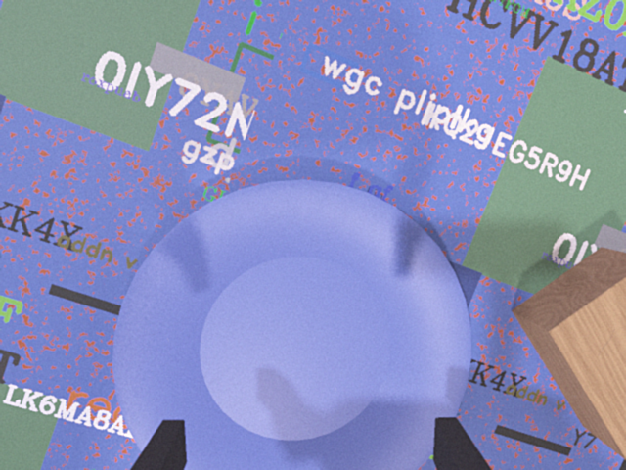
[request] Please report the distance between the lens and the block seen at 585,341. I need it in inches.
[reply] 8.4 inches
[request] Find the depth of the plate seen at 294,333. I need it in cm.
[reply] 22.6 centimeters
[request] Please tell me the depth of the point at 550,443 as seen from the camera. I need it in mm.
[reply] 255 millimeters
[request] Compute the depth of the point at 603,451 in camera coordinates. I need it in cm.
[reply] 26.0 centimeters
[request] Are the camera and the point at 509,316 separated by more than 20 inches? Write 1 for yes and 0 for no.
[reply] 0
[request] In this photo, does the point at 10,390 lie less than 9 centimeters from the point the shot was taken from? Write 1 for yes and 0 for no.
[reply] 0
